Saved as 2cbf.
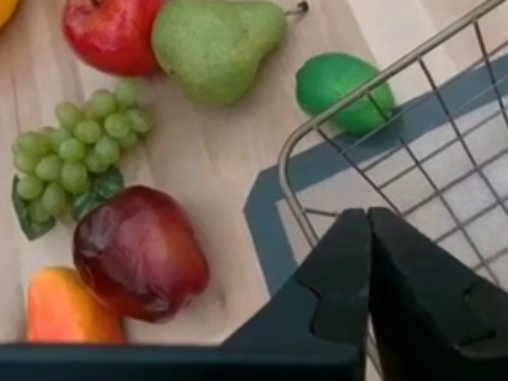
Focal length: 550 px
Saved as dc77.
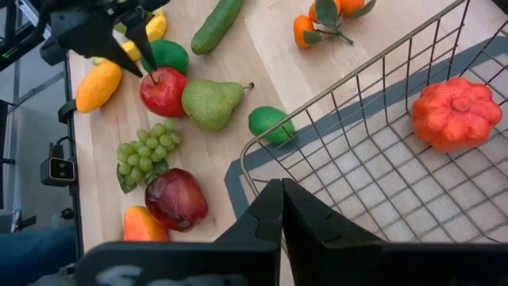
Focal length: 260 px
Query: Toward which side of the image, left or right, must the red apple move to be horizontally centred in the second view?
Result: right
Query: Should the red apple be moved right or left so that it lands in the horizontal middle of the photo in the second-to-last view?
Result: right
